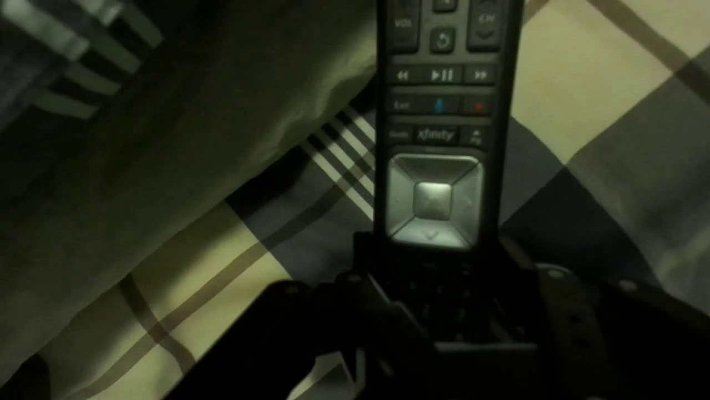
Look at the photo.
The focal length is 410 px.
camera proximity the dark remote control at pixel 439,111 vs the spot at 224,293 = The dark remote control at pixel 439,111
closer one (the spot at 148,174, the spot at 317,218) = The spot at 148,174
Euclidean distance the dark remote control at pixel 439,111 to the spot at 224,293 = 17.1 centimeters
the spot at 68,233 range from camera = 18.1 centimeters
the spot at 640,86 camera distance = 20.8 centimeters
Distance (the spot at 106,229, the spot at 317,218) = 10.5 centimeters
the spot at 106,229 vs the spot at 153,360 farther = The spot at 153,360
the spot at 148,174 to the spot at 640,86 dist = 24.4 centimeters
